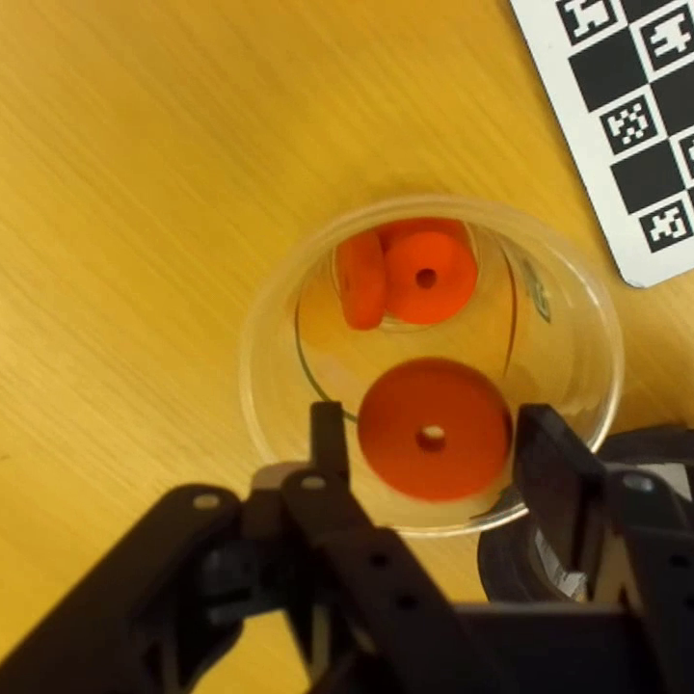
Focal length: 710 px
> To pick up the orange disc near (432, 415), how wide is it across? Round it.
4 centimeters
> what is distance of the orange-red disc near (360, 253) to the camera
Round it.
24 centimeters
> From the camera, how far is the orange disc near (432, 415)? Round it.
16 centimeters
